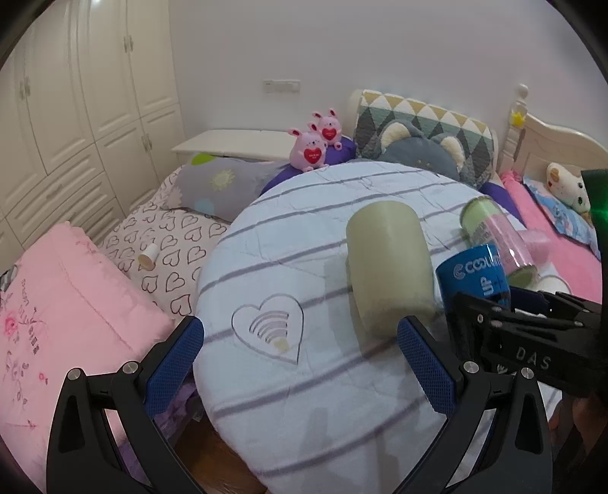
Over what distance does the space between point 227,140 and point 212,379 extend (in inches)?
54.90

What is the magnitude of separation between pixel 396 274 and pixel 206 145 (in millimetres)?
1399

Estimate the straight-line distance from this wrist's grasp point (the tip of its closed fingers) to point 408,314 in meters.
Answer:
0.080

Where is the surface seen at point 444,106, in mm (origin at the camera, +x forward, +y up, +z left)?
(812, 693, -703)

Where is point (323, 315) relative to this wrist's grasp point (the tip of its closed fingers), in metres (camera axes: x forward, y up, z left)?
(0.070, -0.023, -0.022)

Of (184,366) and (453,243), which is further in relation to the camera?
(453,243)

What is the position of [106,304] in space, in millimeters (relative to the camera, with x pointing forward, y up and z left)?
(429, -136, 482)

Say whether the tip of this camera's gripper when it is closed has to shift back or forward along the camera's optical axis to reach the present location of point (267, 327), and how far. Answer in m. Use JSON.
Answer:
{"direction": "forward", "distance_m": 0.062}

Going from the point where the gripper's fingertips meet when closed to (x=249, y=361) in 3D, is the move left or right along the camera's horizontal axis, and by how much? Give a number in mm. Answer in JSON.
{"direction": "left", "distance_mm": 40}

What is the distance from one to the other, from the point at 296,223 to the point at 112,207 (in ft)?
5.391

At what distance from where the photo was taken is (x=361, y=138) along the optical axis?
3.044 feet

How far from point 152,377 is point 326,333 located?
0.491ft

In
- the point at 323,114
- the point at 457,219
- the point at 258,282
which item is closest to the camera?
the point at 258,282

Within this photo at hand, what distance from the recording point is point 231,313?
0.202 m

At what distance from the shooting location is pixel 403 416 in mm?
132

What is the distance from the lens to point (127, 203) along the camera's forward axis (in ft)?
4.492

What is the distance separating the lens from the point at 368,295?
0.541 ft

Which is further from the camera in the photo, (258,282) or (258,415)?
(258,282)

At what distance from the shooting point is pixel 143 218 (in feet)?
3.365

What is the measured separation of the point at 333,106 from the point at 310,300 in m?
1.213

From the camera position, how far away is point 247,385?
0.512ft

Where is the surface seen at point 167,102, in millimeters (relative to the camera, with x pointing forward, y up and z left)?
(1346, 1149, 1022)

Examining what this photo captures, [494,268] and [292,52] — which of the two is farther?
[292,52]

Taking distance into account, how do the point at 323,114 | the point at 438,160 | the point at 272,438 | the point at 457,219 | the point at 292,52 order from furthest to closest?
the point at 292,52
the point at 323,114
the point at 438,160
the point at 457,219
the point at 272,438

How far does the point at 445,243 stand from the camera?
10.53 inches

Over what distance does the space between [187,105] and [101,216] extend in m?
1.057

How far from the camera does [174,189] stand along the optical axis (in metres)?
1.061
